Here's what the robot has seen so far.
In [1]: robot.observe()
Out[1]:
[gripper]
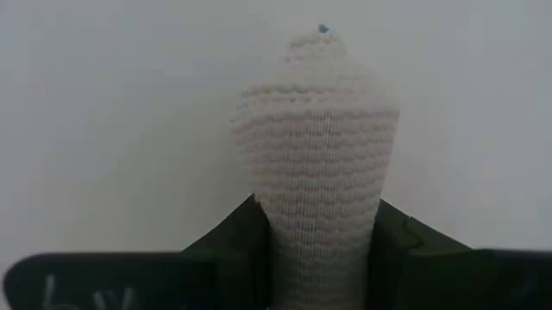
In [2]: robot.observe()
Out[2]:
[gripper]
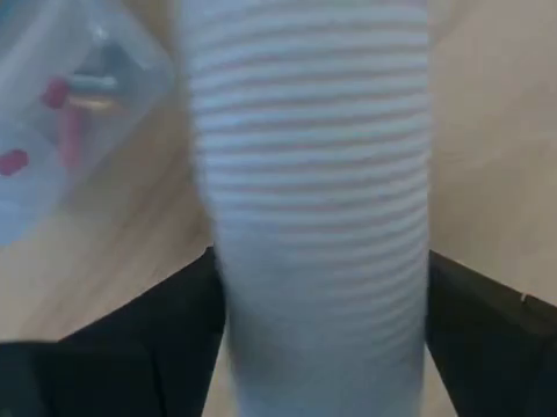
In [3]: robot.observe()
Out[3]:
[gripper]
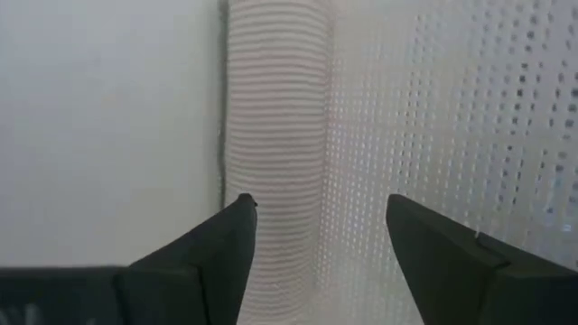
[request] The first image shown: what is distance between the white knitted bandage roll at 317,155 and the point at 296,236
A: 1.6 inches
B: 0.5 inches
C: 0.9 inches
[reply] C
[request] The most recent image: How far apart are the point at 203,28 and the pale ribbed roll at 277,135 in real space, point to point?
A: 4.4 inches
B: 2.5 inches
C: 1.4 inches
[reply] B
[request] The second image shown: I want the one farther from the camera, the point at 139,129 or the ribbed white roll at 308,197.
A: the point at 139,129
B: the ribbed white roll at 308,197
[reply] A
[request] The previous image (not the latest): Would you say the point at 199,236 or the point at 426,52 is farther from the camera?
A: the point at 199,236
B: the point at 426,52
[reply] A
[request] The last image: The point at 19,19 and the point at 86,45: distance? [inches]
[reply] 0.8 inches
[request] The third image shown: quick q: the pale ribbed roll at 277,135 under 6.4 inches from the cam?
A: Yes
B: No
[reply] A
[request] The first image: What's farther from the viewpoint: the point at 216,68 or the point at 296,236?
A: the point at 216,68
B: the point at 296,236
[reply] A
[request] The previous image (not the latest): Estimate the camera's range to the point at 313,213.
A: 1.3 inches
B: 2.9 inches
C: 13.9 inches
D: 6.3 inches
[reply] B
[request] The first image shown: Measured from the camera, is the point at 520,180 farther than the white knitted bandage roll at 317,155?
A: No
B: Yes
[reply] B
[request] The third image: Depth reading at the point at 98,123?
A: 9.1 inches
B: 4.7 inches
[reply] B
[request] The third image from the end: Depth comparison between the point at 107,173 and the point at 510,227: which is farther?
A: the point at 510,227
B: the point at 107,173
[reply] A
